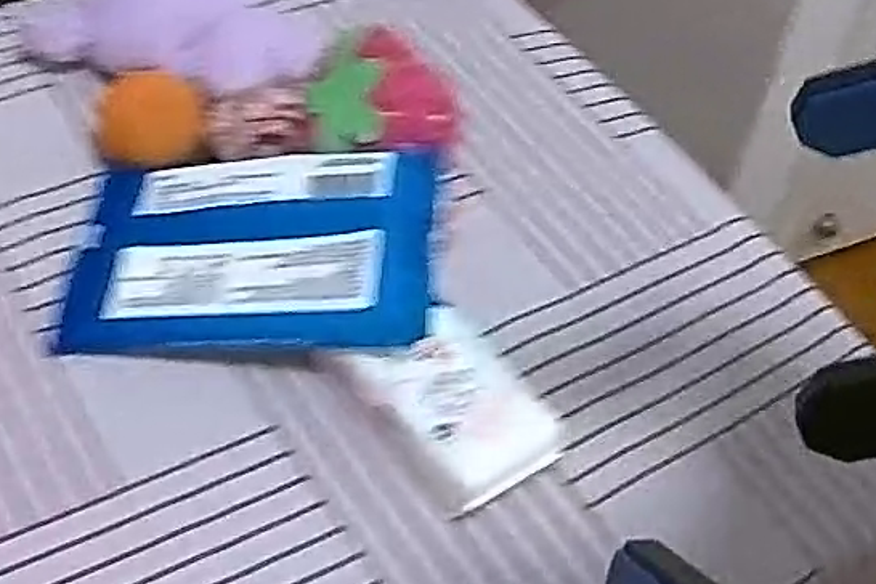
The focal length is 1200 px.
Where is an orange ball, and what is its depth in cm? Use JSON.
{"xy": [150, 113], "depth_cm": 43.7}
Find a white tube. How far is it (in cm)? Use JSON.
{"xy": [458, 403], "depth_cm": 36.9}
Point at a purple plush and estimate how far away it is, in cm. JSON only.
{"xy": [158, 21], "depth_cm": 47.6}
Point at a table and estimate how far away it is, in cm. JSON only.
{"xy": [271, 573], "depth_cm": 34.9}
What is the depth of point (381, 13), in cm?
53.8
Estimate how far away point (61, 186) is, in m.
0.454
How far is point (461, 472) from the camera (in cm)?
35.3
